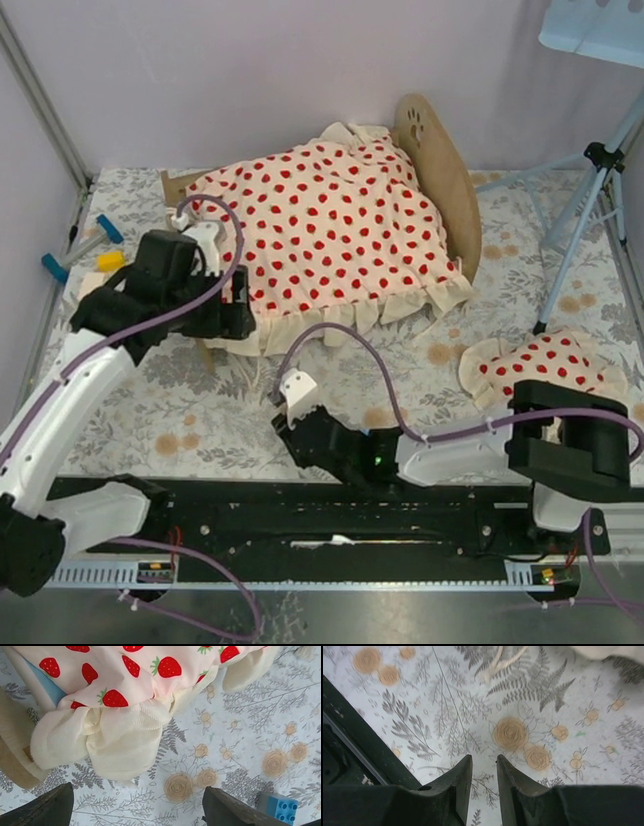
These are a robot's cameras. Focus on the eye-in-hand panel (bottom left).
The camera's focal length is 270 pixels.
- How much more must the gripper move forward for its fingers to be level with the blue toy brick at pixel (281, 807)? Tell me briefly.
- Around 9.6 centimetres to go.
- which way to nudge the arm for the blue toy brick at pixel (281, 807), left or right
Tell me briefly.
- Right, I think.
